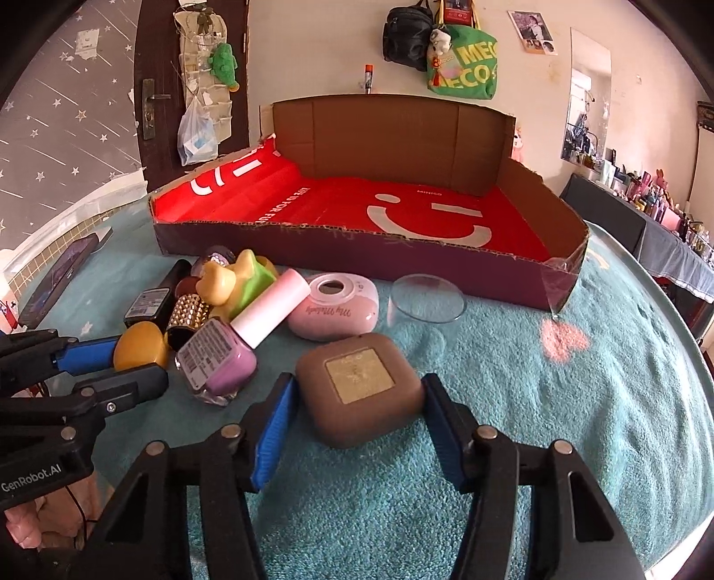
Tell me how far into the scene the yellow round disc at (139, 344) sits, measured from the camera.
A. 0.231 m
B. 0.160 m
C. 0.110 m
C
Checking: how far is the purple nail polish bottle at (232, 344) from my camera right now?
A. 0.110 m
B. 0.076 m
A
What distance separates the pink case at (332, 312) from the camera?
A. 0.081 m
B. 0.135 m
B
The yellow round disc at (139, 344) to the red-lined cardboard box at (339, 245), how far?
A. 0.133 m
B. 0.068 m
A
Next, the distance between the brown square case at (358, 394) and the pink case at (332, 312).
A. 0.028 m
B. 0.048 m
B
